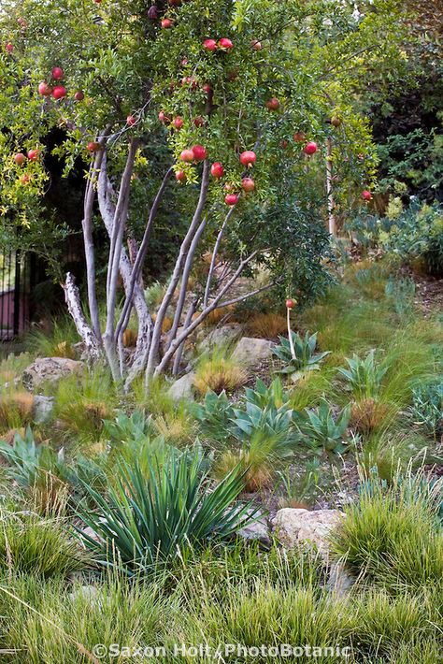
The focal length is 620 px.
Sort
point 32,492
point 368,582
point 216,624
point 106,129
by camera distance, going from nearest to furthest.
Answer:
1. point 216,624
2. point 368,582
3. point 32,492
4. point 106,129

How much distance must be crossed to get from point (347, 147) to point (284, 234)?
0.88 meters

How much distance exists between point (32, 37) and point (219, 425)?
3.33 metres

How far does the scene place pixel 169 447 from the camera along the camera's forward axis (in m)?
3.35

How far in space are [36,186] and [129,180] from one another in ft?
3.30

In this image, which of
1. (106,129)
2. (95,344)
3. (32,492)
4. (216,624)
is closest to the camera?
(216,624)

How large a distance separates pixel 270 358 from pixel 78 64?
9.23 feet

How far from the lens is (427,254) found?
6980 mm

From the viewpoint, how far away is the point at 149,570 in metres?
2.69

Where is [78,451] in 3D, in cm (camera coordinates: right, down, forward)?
(-95, 79, 415)

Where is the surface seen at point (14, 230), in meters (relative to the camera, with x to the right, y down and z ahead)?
(-2.46, -1.21, 7.44)

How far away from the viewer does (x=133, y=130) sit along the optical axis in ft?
15.8

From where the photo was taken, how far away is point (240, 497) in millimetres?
3531

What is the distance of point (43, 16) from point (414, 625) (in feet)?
15.2

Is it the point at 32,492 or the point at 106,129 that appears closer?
the point at 32,492

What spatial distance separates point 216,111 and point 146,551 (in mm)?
2910

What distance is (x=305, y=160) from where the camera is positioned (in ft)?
19.3

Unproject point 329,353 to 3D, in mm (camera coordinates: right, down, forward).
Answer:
(896, 182, 5184)

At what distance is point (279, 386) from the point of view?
4285 mm

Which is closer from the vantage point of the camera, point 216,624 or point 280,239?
point 216,624

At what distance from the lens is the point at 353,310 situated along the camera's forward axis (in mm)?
6055

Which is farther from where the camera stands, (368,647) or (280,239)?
(280,239)

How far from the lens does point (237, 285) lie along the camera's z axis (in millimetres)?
7500
